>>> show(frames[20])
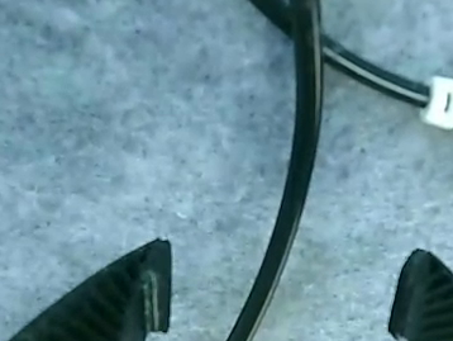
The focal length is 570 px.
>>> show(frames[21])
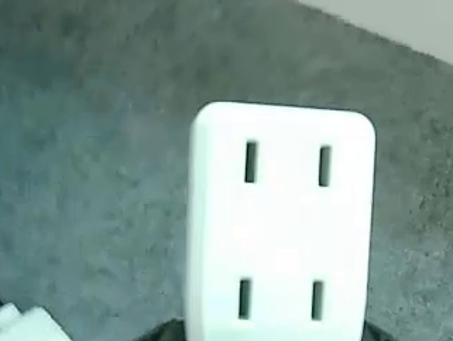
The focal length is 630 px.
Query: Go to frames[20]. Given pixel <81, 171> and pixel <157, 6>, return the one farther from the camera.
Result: Measured from the camera, the farther of pixel <81, 171> and pixel <157, 6> is pixel <81, 171>.
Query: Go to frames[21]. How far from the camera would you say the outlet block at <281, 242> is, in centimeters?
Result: The distance from the camera to the outlet block at <281, 242> comes out to 11.0 centimeters.
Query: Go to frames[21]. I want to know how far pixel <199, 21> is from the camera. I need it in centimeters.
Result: Pixel <199, 21> lies at roughly 34.9 centimeters from the camera.
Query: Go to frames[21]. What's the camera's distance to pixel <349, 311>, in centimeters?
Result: Along the camera's viewing axis, pixel <349, 311> is 11.1 centimeters out.
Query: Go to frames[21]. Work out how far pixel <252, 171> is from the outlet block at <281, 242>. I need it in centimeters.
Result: The distance from pixel <252, 171> to the outlet block at <281, 242> is 1.3 centimeters.
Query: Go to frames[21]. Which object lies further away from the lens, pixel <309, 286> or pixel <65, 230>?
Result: Measured from the camera, the farther of pixel <309, 286> and pixel <65, 230> is pixel <65, 230>.
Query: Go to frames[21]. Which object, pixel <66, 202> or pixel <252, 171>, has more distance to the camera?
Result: Comparing pixel <252, 171> and pixel <66, 202>, the more distant object is pixel <66, 202>.
